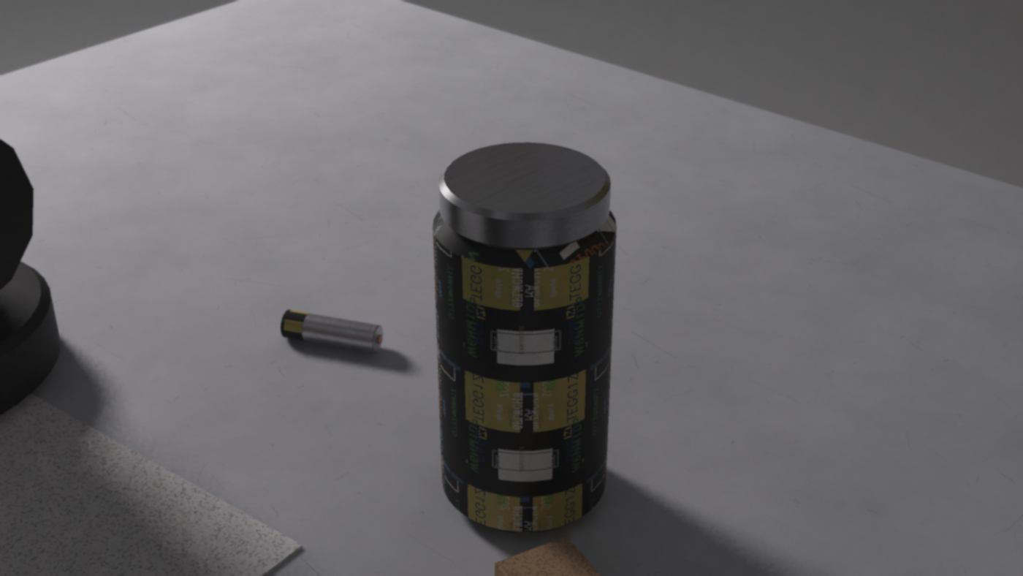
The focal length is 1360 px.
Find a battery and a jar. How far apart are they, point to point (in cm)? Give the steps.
Battery: pixel (332, 331), depth ≈ 67.3 cm
Jar: pixel (524, 333), depth ≈ 50.4 cm
Difference across the image ≈ 9.3 cm
Depth difference = 67.3 - 50.4 = 16.9 cm
Total distance = √(difference across the image² + depth difference²) = √(9.3² + 16.9²) = 19.3 cm
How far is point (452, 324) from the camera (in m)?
0.52
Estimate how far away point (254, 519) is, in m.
0.57
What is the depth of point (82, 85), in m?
0.98
